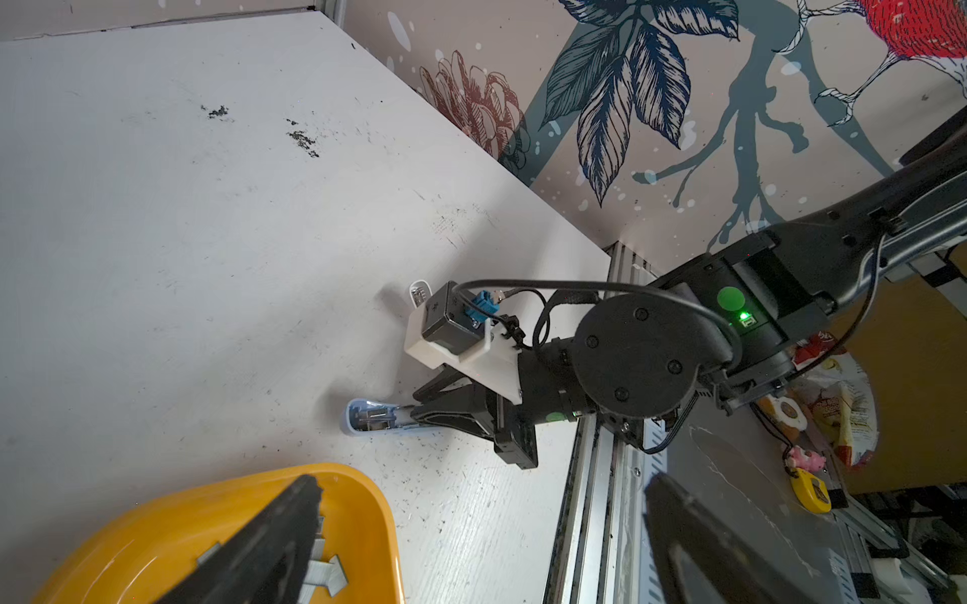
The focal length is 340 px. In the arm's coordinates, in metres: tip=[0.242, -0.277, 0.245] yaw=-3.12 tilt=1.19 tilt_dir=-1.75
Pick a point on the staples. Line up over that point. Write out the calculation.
Staples: at (324, 570)
Spot straight below the gripper: (344, 551)
Error right in the image ≈ -0.011 m
Error up in the image ≈ -0.010 m
Image right, in the arm's axes = (cos(yaw), sin(yaw)) = (cos(-3.12), sin(-3.12)) = (-1.000, -0.022)
Image up, in the arm's axes = (-sin(yaw), cos(yaw)) = (0.022, -1.000)
Move = error right × image right + error up × image up = -0.011 × (-1.000, -0.022) + (-0.010) × (0.022, -1.000) = (0.011, 0.010) m
Goal = tip + move = (0.242, -0.277) + (0.011, 0.010) = (0.253, -0.267) m
Distance to move = √(0.011² + 0.010²) = 0.015 m
Lined up before moving (within 0.02 m)? 0.015 < 0.02, so yes
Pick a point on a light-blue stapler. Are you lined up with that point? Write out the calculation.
Light-blue stapler: at (366, 416)
Spot straight below the gripper: (344, 551)
Error right in the image ≈ -0.003 m
Error up in the image ≈ 0.092 m
Image right, in the arm's axes = (cos(yaw), sin(yaw)) = (cos(-3.12), sin(-3.12)) = (-1.000, -0.022)
Image up, in the arm's axes = (-sin(yaw), cos(yaw)) = (0.022, -1.000)
Move = error right × image right + error up × image up = -0.003 × (-1.000, -0.022) + 0.092 × (0.022, -1.000) = (0.005, -0.092) m
Goal = tip + move = (0.242, -0.277) + (0.005, -0.092) = (0.247, -0.369) m
Distance to move = √(0.005² + (-0.092)²) = 0.092 m
Lined up (within 0.02 m)? 0.092 ≥ 0.02, so no
